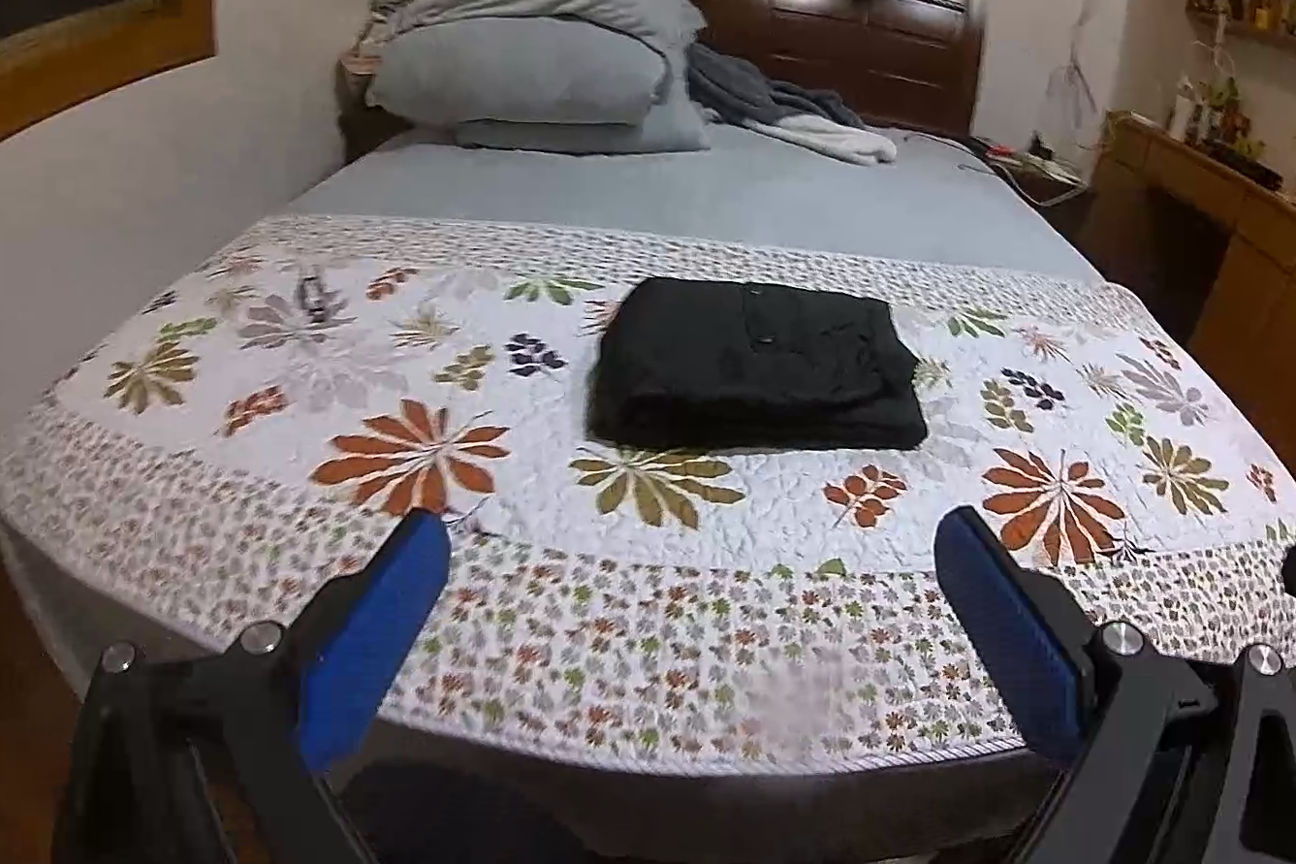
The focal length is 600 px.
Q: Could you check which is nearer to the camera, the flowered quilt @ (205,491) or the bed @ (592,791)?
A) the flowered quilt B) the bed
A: B
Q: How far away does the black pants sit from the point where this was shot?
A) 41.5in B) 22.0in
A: B
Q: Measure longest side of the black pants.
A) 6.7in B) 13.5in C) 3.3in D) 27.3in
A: B
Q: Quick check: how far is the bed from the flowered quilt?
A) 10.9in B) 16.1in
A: B
